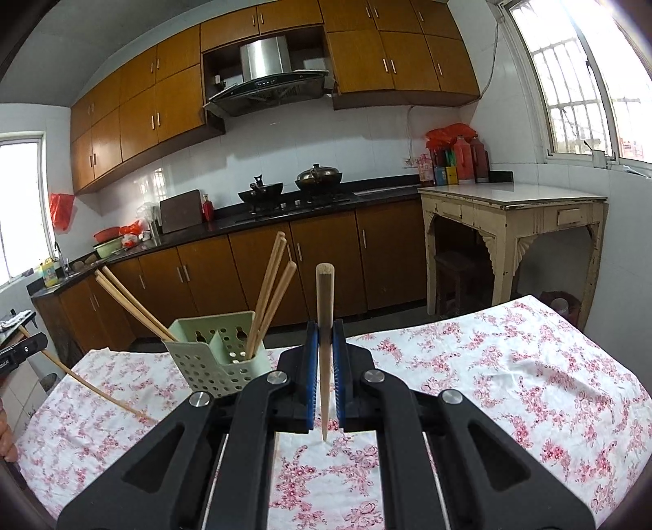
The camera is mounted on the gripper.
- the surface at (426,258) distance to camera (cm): 143
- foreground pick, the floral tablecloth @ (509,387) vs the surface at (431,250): floral tablecloth @ (509,387)
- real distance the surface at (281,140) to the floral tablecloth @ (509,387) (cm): 200
